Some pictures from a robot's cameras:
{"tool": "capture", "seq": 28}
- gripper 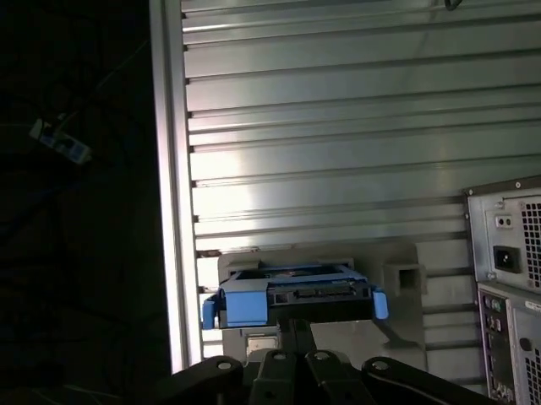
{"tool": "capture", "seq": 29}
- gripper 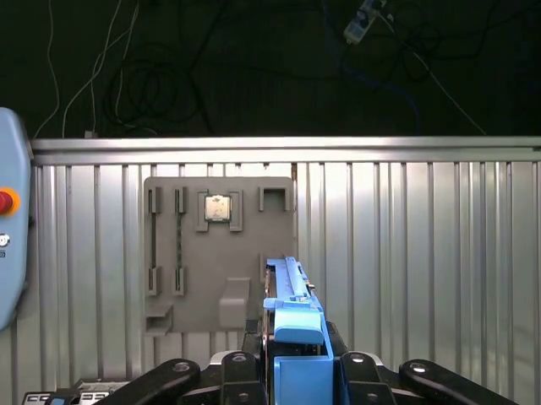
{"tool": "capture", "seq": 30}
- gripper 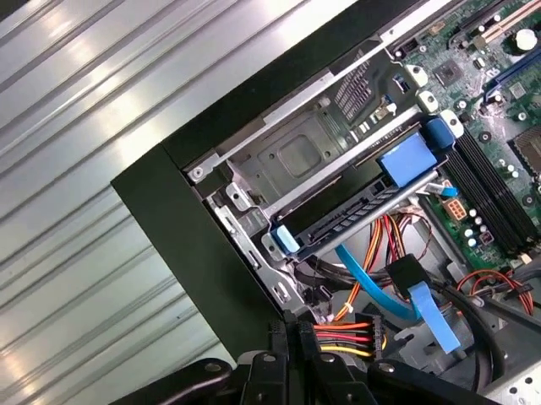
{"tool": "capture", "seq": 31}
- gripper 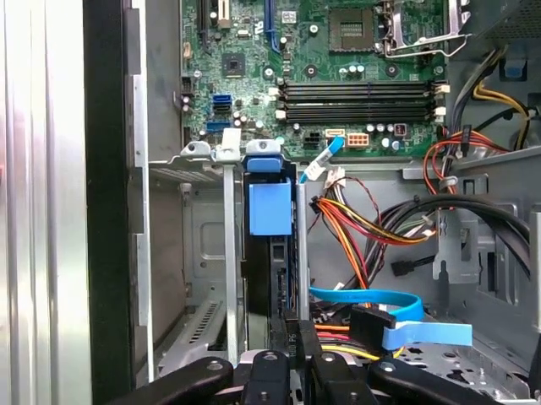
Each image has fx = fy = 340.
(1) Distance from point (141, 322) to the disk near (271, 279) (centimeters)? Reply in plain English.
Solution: The disk near (271, 279) and point (141, 322) are 7 centimeters apart.
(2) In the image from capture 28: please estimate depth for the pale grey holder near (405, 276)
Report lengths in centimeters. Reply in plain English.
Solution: The range from the camera to the pale grey holder near (405, 276) is 35 centimeters.
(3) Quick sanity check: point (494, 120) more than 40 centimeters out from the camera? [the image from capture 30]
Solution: Nope.
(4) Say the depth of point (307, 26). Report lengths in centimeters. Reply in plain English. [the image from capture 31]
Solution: Point (307, 26) appears at a camera distance of 31 centimeters.
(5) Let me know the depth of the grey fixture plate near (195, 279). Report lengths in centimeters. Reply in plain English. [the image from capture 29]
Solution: The grey fixture plate near (195, 279) lies at roughly 47 centimeters from the camera.
